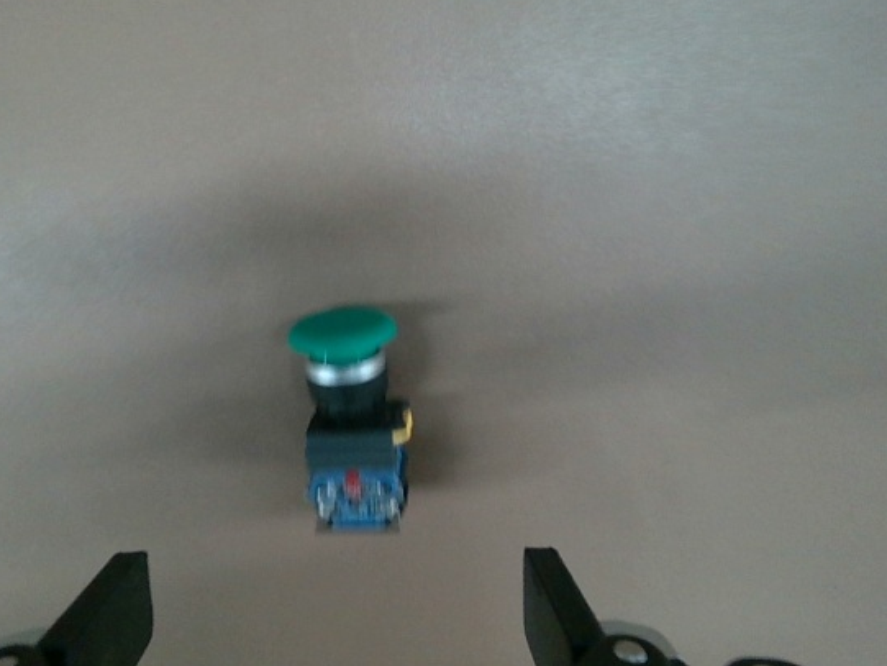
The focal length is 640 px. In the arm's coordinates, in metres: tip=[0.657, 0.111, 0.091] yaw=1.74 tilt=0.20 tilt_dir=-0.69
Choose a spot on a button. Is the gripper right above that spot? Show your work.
Button: at (348, 420)
Spot straight below the gripper: (376, 448)
Offset right in the image ≈ -0.011 m
Offset up in the image ≈ 0.007 m
Image right, in the arm's axes = (cos(yaw), sin(yaw)) = (cos(1.74), sin(1.74)) = (-0.168, 0.986)
Image up, in the arm's axes = (-sin(yaw), cos(yaw)) = (-0.986, -0.168)
Move = offset right × image right + offset up × image up = -0.011 × (-0.168, 0.986) + 0.007 × (-0.986, -0.168) = (-0.005, -0.012) m
Target = tip + move = (0.657, 0.111) + (-0.005, -0.012) = (0.652, 0.099) m
Length of the move = √((-0.005)² + (-0.012)²) = 0.013 m
Lined up (within 0.02 m)? 0.013 < 0.02, so yes
